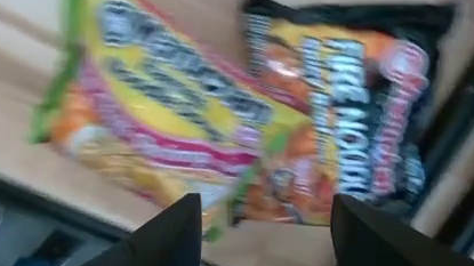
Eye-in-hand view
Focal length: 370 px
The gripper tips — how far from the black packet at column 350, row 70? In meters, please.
0.131
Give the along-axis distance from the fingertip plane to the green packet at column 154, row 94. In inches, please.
3.4
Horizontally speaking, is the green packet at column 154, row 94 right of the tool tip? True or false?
false
